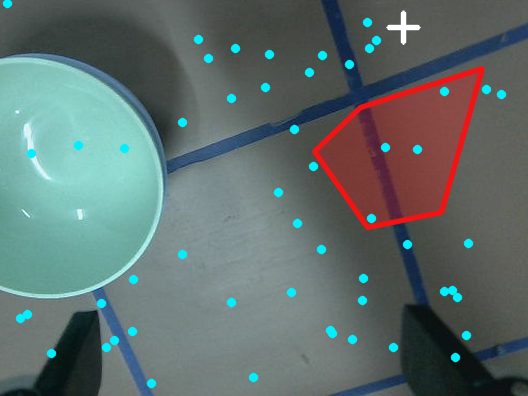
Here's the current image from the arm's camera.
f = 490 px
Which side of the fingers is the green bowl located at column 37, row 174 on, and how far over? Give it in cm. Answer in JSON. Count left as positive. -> {"left_cm": 13.9}
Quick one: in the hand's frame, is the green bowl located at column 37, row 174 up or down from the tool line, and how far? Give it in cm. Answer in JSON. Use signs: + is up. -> {"up_cm": 1.2}
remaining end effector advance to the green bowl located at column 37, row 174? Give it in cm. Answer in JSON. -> {"answer_cm": 20.0}
